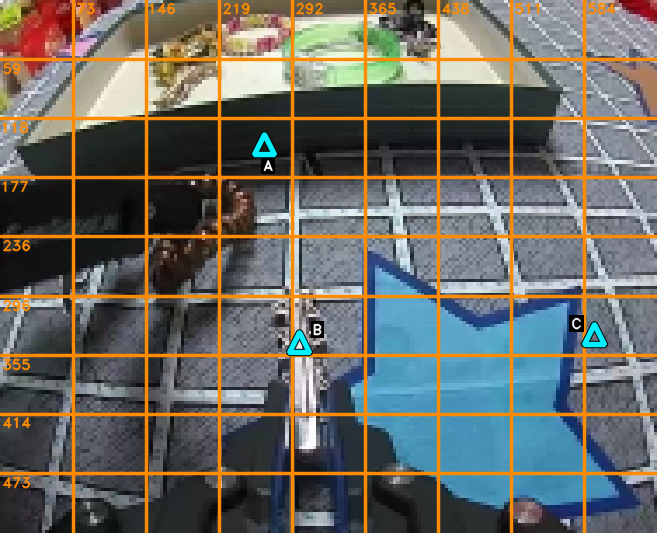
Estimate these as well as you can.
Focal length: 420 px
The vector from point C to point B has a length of 11 cm.
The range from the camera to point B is 14 cm.
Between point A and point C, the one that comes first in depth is point C.
